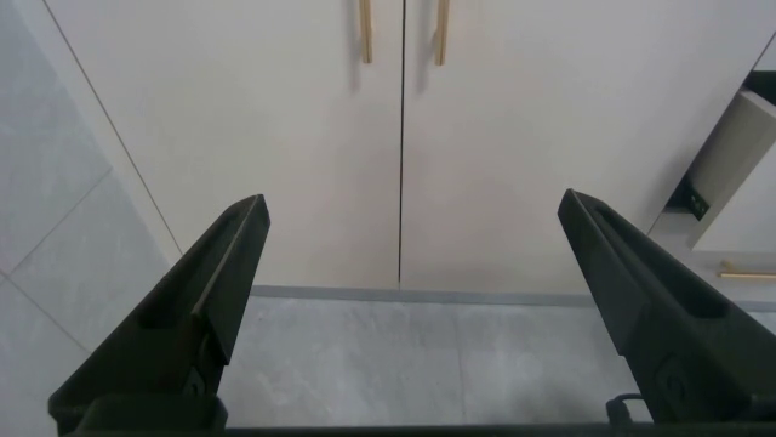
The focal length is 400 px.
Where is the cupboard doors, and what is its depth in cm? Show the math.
Location: (521, 146)
Edges: (404, 146), (701, 146)
Apparent size = 701 - 404 = 297 px
True size ≈ 40.4 cm
Depth = focal length * true size / apparent size = 400 * 40.4 / 297 = 54.4 cm
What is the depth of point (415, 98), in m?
0.50
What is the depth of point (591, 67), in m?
0.47
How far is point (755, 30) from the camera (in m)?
0.43
